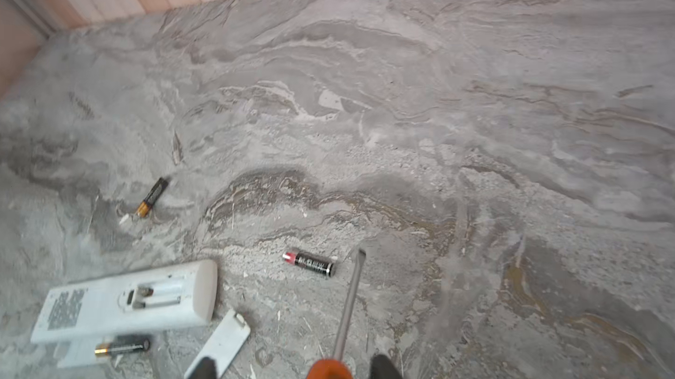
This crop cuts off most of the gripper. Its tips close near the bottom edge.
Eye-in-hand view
| closest to fingertips between the battery at (306, 261) and the screwdriver at (328, 375) | The screwdriver |
